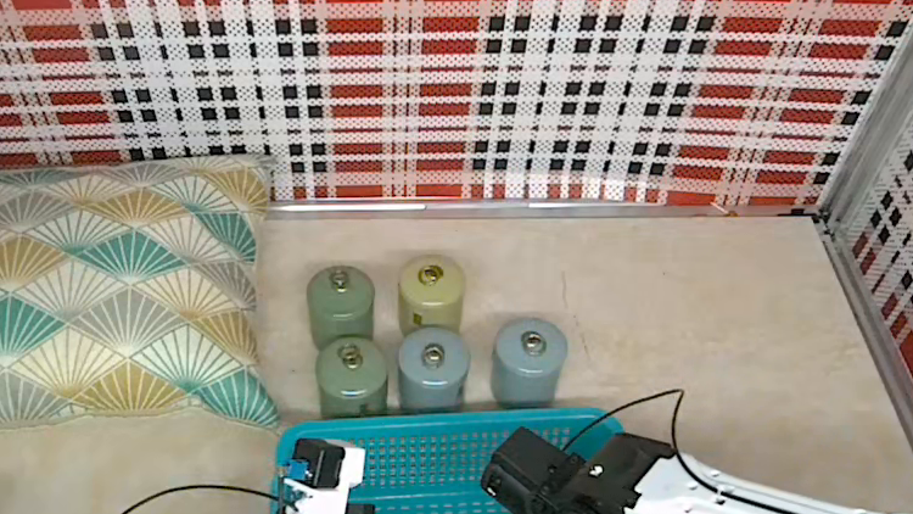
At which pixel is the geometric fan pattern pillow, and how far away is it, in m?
(110, 291), 0.936 m
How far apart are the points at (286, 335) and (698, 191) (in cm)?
62.3
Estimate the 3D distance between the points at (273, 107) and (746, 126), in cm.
63.2
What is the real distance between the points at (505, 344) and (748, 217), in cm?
49.6
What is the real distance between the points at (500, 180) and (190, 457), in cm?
59.1
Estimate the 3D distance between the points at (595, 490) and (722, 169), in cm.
77.0
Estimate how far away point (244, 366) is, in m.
0.939
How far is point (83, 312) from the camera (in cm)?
92.5
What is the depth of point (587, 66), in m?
1.124
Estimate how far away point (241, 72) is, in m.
1.125
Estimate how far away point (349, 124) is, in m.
1.198
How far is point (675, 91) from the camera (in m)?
1.157
